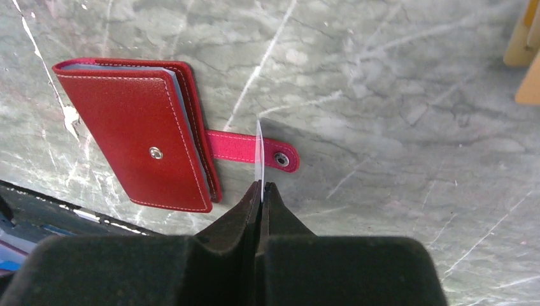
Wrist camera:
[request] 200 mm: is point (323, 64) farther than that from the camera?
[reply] no
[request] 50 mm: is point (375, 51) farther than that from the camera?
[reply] yes
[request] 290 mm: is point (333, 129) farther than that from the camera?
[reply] no
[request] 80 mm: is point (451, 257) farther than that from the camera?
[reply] yes
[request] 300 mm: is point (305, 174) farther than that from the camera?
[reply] no
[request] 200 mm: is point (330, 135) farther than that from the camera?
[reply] no
